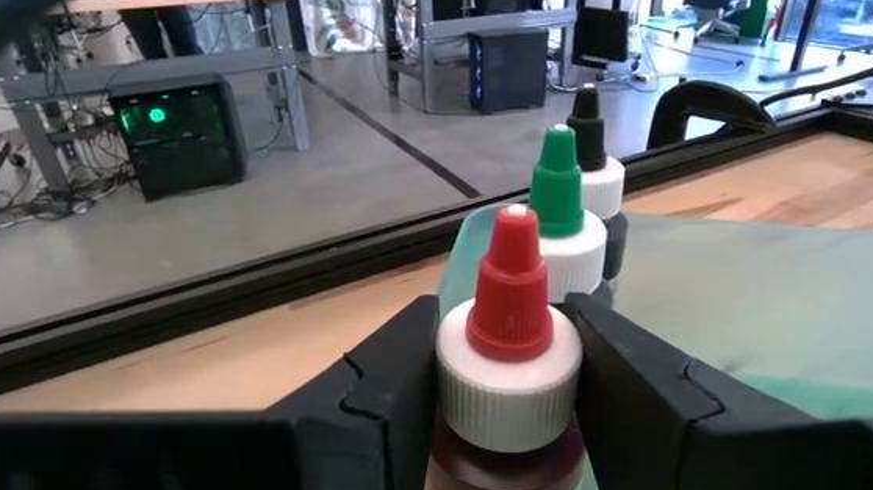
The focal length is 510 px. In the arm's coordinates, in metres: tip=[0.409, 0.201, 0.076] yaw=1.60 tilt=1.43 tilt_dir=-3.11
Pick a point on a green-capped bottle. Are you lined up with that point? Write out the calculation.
Green-capped bottle: pixel (559, 205)
Going straight down, the gripper lands: below the picture
Gap right in the picture ~ 0.014 m
Gap up in the picture ~ 0.023 m
Picture right, in the arm's axes = (cos(yaw), sin(yaw)) = (cos(1.60), sin(1.60)) = (-0.029, 1.000)
Picture up, in the arm's axes = (-sin(yaw), cos(yaw)) = (-1.000, -0.029)
Move = gap right * picture right + gap up * picture up = 0.014 * (-0.029, 1.000) + 0.023 * (-1.000, -0.029) = (-0.023, 0.013) m
Goal = tip + move = (0.409, 0.201) + (-0.023, 0.013) = (0.386, 0.214) m
Distance to move = sqrt((-0.023)**2 + 0.013**2) = 0.026 m
Lined up (within 0.02 m)? 0.026 >= 0.02, so no
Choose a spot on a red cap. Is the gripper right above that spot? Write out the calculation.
Red cap: pixel (507, 282)
Going straight down, the gripper lands: below the picture
Gap right in the picture ~ -0.003 m
Gap up in the picture ~ -0.022 m, after correcting for the viewing angle (in raw pixels, the point is above the landing spot)
Picture right, in the arm's axes = (cos(yaw), sin(yaw)) = (cos(1.60), sin(1.60)) = (-0.029, 1.000)
Picture up, in the arm's axes = (-sin(yaw), cos(yaw)) = (-1.000, -0.029)
Move = gap right * picture right + gap up * picture up = -0.003 * (-0.029, 1.000) + (-0.022) * (-1.000, -0.029) = (0.022, -0.002) m
Goal = tip + move = (0.409, 0.201) + (0.022, -0.002) = (0.431, 0.199) m
Distance to move = sqrt(0.022**2 + (-0.002)**2) = 0.022 m
Lined up (within 0.02 m)? 0.022 >= 0.02, so no
